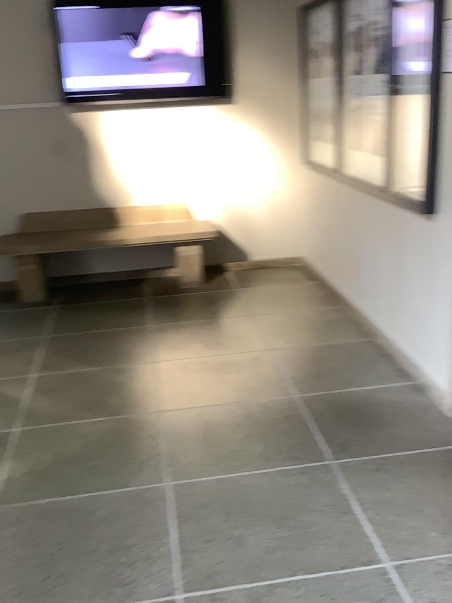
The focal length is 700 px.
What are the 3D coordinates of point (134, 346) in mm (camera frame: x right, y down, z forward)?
(-568, 282, 4357)

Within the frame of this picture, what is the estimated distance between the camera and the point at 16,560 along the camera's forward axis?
240cm

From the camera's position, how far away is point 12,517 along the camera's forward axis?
2659 mm

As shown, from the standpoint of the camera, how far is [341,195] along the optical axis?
15.4ft

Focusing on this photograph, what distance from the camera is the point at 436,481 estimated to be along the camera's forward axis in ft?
8.86

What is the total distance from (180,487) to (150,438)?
0.47 meters

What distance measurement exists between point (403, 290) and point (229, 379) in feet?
3.43

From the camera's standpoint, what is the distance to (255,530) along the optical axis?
2.47 meters

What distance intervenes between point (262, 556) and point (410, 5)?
2557 mm

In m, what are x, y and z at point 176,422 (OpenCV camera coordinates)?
(-0.24, 0.58, 3.34)

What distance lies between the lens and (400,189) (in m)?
3.61

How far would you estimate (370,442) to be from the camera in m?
3.03

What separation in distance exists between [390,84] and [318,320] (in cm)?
160

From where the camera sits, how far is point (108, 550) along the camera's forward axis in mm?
2422

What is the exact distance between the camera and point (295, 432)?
3.16 metres

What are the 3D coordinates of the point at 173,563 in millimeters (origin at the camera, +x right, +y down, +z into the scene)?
(-177, 884, 2327)

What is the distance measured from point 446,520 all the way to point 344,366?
1469 mm
